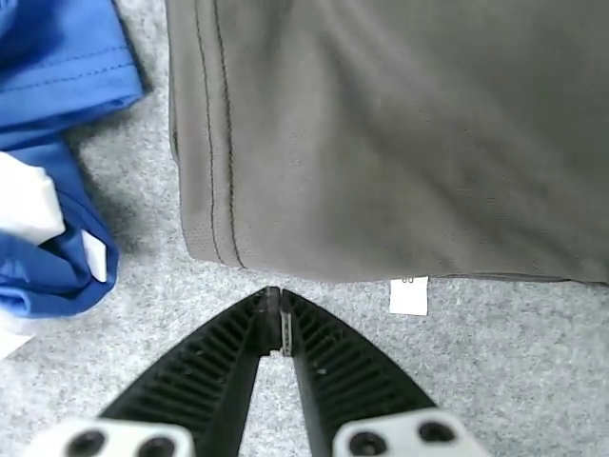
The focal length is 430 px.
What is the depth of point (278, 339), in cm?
12.0
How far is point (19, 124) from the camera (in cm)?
14.4
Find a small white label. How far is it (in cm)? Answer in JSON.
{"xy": [409, 295], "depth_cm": 18.2}
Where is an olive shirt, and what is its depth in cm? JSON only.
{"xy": [400, 132], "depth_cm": 16.1}
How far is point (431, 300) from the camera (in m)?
0.18
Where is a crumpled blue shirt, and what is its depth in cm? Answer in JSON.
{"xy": [57, 67], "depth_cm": 14.4}
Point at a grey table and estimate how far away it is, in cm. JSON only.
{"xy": [534, 382], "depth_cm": 19.5}
